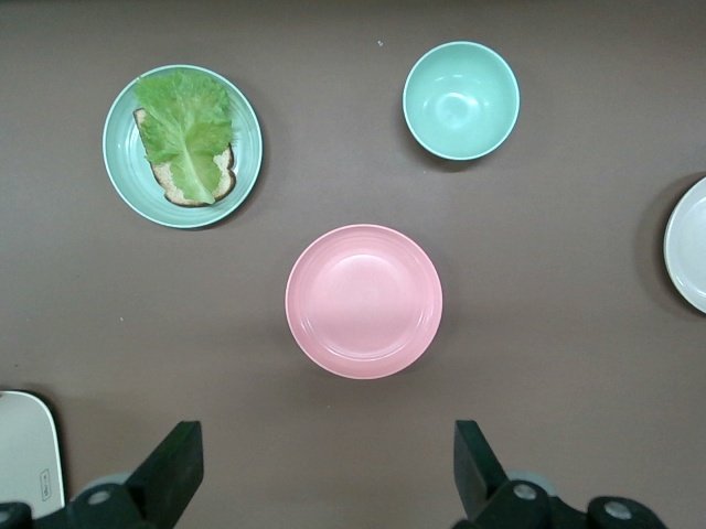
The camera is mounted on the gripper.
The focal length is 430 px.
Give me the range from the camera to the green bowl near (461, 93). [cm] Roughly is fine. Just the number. 53
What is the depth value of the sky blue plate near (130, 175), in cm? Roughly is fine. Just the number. 54
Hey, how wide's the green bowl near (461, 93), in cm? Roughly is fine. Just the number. 14
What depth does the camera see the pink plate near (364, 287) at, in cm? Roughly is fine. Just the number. 56
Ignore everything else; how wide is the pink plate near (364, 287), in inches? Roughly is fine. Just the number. 8
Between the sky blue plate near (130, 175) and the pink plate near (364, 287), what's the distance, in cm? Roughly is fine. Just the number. 33
